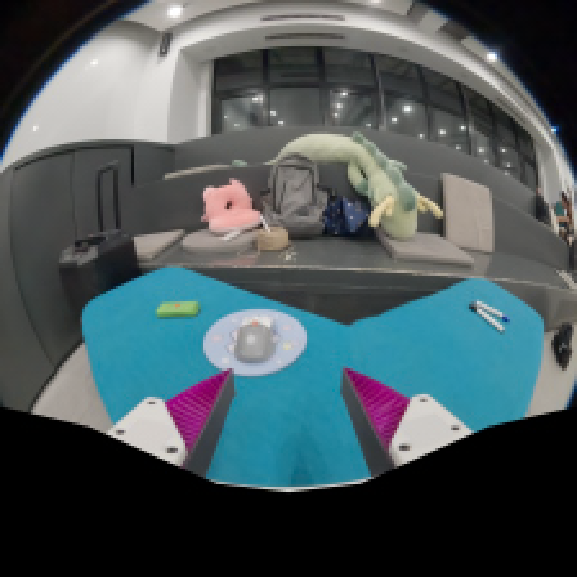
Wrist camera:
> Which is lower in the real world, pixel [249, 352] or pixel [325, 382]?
pixel [325, 382]
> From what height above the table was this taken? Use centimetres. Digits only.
28
